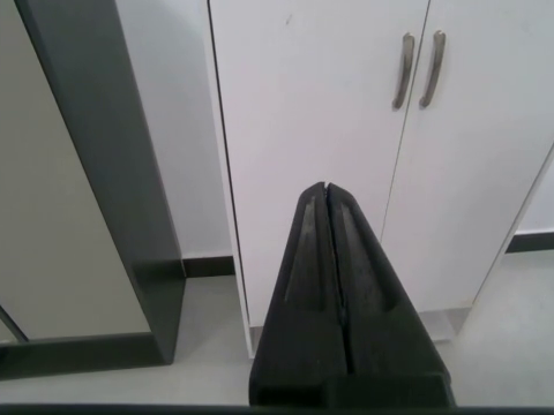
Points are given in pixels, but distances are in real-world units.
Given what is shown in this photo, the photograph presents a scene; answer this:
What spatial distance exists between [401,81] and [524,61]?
14.6cm

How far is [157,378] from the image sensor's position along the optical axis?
28.87 inches

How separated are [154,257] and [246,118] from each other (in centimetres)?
37.7

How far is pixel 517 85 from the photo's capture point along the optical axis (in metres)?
0.43

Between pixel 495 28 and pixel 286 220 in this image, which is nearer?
pixel 495 28

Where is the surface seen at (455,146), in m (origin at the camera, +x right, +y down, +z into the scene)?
(0.234, -0.080, 0.481)

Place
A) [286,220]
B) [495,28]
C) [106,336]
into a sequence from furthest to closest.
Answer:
1. [106,336]
2. [286,220]
3. [495,28]

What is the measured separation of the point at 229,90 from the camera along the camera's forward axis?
0.41 meters

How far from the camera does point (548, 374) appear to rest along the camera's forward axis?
2.353 feet

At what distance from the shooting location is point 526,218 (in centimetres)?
90.6

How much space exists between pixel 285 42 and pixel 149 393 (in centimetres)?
66.3

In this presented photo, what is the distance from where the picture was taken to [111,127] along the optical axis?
53.4cm

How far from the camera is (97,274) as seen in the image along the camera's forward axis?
1.889 feet

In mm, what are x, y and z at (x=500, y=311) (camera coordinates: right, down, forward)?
(505, 236, 814)

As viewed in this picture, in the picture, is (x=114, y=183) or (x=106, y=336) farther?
(x=106, y=336)

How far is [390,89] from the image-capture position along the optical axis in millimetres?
426

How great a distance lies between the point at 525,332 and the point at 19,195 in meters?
0.96

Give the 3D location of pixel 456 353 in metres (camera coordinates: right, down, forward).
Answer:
(0.373, 0.304, 0.753)

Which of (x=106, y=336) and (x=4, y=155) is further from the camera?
(x=106, y=336)

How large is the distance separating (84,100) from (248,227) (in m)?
0.26

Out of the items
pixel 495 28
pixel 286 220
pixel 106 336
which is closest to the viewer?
pixel 495 28

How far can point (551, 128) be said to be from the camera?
0.47m

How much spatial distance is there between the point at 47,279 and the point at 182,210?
299mm
